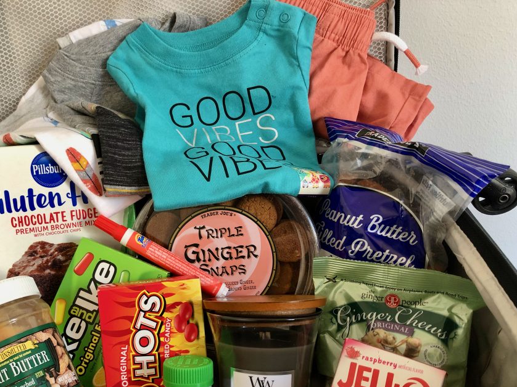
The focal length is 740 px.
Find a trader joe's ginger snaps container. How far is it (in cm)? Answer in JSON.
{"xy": [242, 241], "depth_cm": 66.0}
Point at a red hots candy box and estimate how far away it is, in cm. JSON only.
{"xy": [145, 352], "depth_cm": 58.6}
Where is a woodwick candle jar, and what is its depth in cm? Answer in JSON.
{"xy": [264, 375], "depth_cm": 54.4}
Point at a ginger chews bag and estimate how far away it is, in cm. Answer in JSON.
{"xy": [401, 326], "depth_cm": 57.4}
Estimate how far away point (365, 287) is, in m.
0.597
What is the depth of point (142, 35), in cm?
70.2
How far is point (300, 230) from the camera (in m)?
0.657
